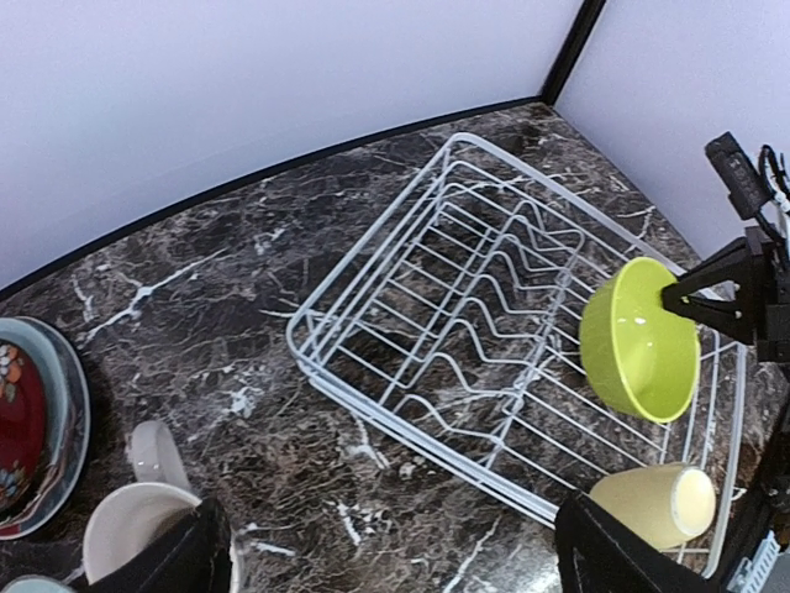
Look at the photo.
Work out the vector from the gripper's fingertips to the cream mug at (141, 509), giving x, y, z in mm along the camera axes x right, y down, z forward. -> -154, 78, 119
